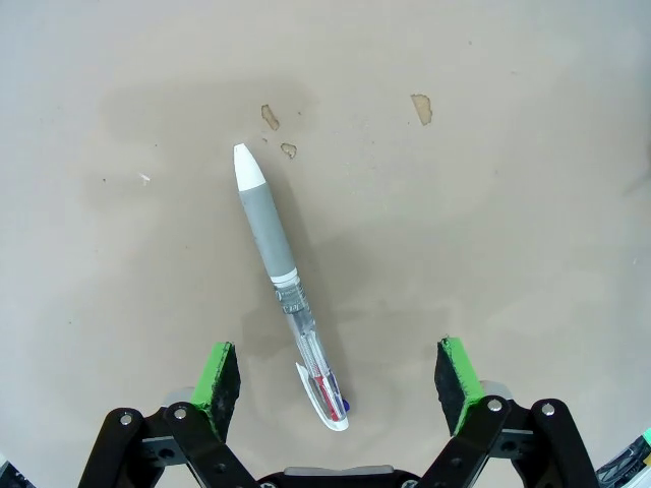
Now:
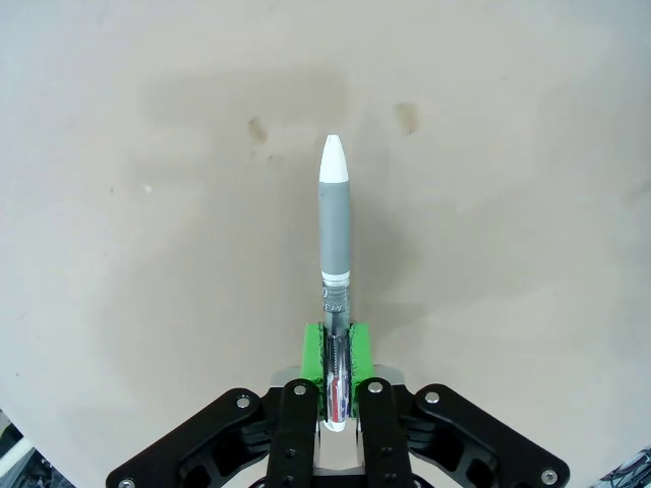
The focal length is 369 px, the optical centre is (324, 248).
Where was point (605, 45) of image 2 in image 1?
[607, 45]
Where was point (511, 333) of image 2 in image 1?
[519, 327]
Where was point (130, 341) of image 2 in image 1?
[120, 350]
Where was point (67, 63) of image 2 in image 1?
[60, 39]
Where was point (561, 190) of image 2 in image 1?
[568, 184]
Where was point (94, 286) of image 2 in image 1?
[79, 289]
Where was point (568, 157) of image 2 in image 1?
[574, 151]
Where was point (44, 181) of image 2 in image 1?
[26, 171]
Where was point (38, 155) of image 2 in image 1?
[20, 141]
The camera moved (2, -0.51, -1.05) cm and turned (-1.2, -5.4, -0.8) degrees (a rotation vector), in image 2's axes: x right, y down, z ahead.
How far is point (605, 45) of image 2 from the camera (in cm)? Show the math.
Same point in image 1: (607, 45)
Lens distortion: too large to triangulate
Estimated depth ~ 11.8 cm
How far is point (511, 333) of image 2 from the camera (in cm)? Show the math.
Same point in image 1: (519, 327)
Lens distortion: too large to triangulate
Estimated depth ~ 17.3 cm
